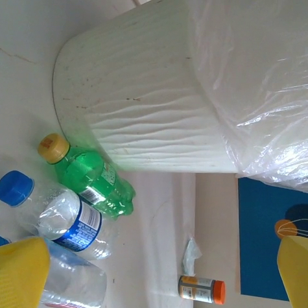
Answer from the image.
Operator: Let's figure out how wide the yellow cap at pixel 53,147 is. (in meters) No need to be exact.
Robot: 0.03 meters
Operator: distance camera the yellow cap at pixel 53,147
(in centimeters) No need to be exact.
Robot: 27 centimeters
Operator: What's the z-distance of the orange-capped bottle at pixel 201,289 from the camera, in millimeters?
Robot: 615 millimeters
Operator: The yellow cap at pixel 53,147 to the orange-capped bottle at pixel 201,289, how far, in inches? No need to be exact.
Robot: 21 inches
